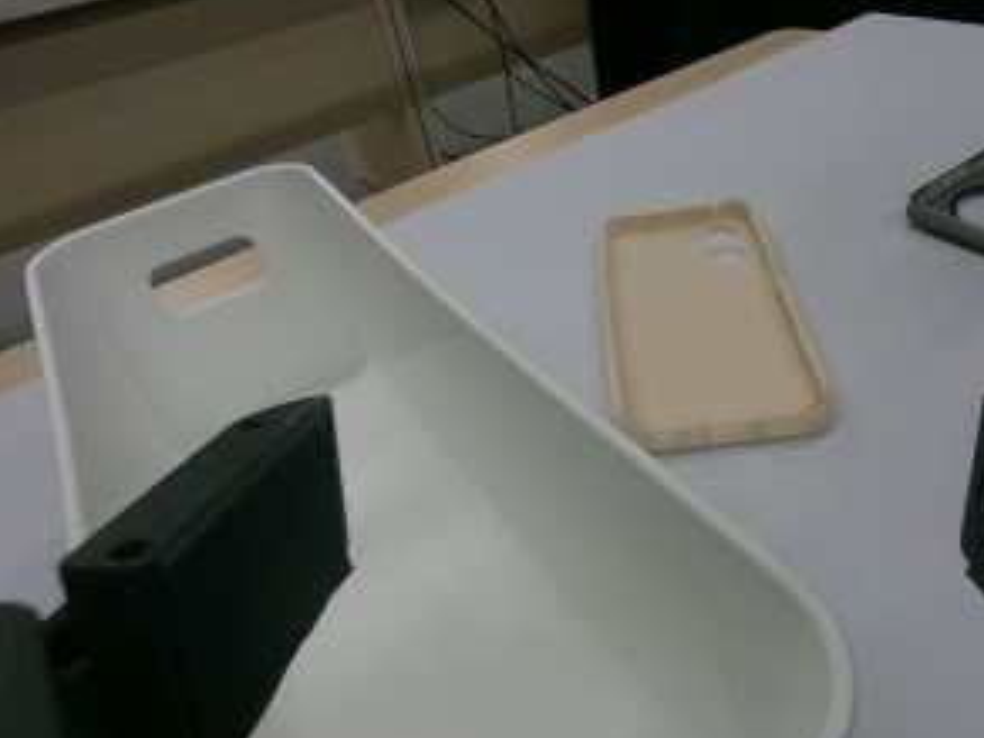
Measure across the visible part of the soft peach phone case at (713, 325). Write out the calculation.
Real size ~ 8.6 cm
Endpoints: (604, 341), (797, 314)
Apparent size = sqrt((797 - 604)**2 + (341 - 314)**2) = 195 px
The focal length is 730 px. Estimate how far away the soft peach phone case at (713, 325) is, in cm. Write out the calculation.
Distance = focal length * real size / apparent size = 730 * 8.6 / 195 = 32.2 cm
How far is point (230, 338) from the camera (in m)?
0.297
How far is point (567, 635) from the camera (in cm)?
21.5
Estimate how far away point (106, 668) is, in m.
0.059
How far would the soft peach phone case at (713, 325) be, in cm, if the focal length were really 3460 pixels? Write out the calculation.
Distance = focal length * real size / apparent size = 3460 * 8.6 / 195 = 152.6 cm
